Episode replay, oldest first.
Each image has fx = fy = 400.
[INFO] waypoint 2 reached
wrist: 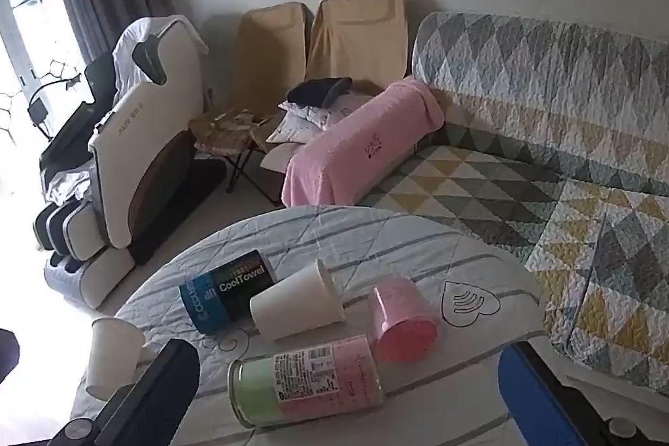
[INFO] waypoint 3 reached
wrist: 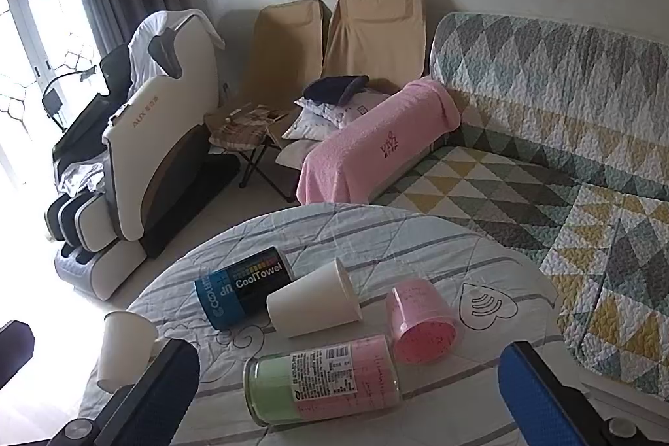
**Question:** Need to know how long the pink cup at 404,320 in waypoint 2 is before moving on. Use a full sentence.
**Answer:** From one end to the other, the pink cup at 404,320 in waypoint 2 is roughly 87 mm.

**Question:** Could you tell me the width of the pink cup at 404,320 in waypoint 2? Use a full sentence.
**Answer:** To grasp the pink cup at 404,320 in waypoint 2, the gripper must open about 58 mm.

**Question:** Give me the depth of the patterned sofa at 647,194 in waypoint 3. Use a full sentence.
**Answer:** The patterned sofa at 647,194 in waypoint 3 appears at a camera distance of 955 mm.

